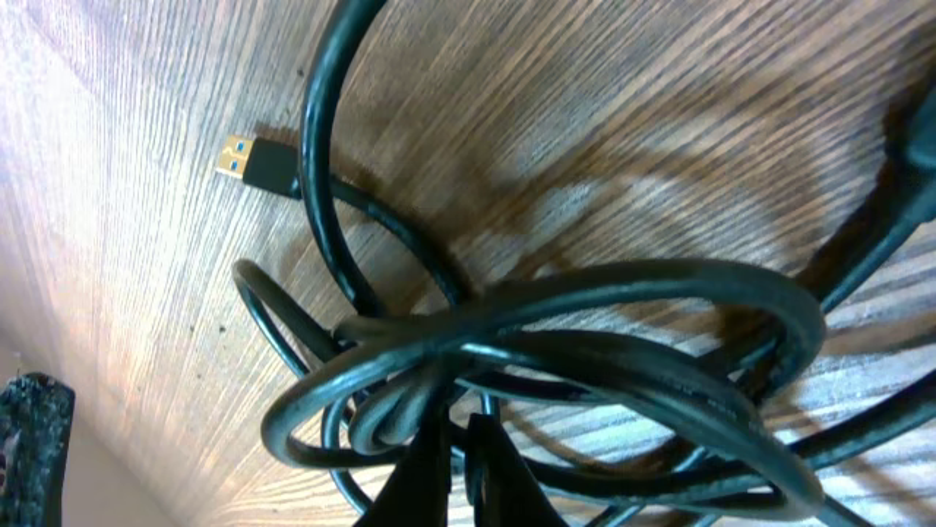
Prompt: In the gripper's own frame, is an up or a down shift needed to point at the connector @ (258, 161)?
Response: Up

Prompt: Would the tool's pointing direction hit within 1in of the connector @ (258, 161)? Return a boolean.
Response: False

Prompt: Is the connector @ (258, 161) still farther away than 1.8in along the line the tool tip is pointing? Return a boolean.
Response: True

